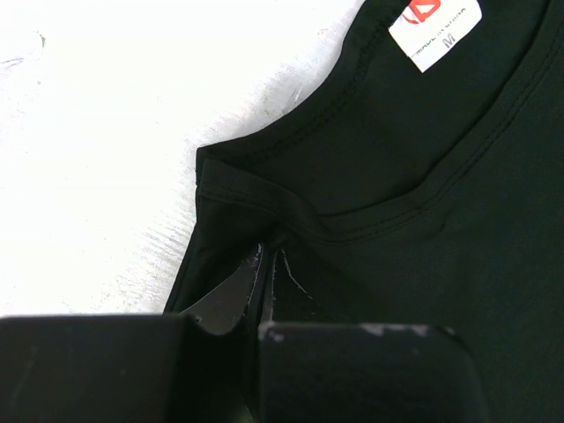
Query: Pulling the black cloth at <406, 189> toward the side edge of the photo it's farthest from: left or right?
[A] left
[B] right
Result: A
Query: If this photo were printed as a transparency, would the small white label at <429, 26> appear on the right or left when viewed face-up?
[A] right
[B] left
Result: A
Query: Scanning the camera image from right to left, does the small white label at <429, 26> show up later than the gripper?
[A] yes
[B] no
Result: B
